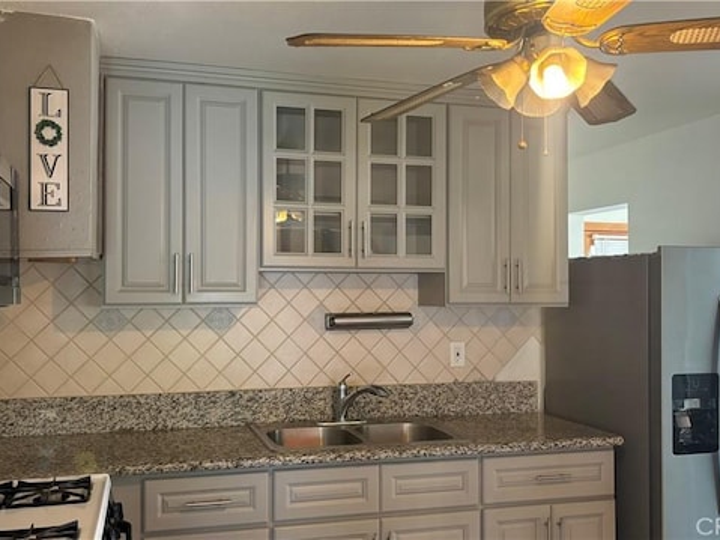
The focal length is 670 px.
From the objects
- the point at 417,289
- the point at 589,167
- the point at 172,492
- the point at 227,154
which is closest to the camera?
the point at 172,492

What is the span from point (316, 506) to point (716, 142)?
268 cm

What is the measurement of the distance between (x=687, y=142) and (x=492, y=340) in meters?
1.55

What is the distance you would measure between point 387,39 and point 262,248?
135 centimetres

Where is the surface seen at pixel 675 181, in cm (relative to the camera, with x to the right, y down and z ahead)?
(170, -48, 371)

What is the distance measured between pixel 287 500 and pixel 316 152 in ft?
4.42

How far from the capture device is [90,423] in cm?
262

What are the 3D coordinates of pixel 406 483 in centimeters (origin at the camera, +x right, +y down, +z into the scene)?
(17, 78, 244)

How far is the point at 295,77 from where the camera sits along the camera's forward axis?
2.69m

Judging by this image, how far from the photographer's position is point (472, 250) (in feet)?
9.55

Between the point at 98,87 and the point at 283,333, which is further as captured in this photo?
the point at 283,333

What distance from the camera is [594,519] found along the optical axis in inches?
105

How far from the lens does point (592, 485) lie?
105 inches

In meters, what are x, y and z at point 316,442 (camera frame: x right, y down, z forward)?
(-0.19, 0.73, 2.82)

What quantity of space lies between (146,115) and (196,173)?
0.28 metres

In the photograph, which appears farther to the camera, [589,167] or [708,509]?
[589,167]

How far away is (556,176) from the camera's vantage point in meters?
3.02

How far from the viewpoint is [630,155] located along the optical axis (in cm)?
408

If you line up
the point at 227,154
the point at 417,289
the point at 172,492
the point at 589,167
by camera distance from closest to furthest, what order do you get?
the point at 172,492 < the point at 227,154 < the point at 417,289 < the point at 589,167

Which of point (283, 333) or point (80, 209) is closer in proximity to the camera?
point (80, 209)

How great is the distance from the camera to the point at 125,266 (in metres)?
2.44

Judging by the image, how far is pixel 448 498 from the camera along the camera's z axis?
2492 mm

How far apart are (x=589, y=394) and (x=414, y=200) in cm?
113
